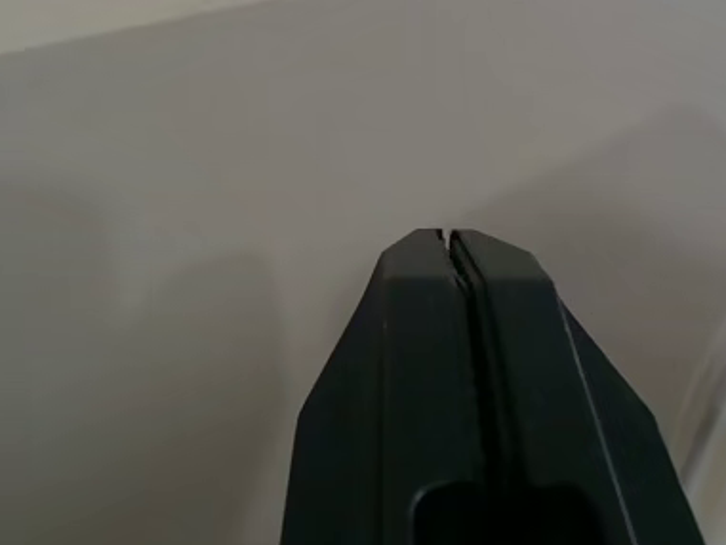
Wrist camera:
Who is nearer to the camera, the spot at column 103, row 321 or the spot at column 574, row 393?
spot at column 574, row 393

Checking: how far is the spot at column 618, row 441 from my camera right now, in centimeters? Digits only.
6.3

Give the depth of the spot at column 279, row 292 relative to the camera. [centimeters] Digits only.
15.5

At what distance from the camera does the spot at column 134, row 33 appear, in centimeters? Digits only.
19.2

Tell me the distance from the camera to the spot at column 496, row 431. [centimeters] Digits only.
6.3

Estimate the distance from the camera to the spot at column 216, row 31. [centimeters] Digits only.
20.2

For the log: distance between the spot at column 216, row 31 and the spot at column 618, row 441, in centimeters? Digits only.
17.2

